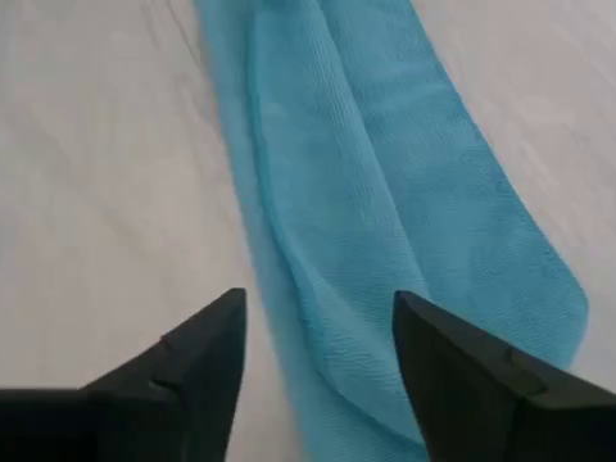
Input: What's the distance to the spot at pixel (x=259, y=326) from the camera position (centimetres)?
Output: Its depth is about 20.1cm.
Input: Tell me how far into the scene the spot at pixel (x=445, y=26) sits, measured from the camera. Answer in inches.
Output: It's 11.0in away.
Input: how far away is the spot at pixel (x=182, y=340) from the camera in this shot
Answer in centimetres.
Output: Around 7.2cm.
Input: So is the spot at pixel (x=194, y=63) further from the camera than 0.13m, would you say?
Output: yes
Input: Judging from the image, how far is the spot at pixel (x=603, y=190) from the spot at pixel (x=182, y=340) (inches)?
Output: Estimated: 9.3in.
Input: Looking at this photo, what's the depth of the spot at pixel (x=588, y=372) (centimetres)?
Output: I'd estimate 18.7cm.
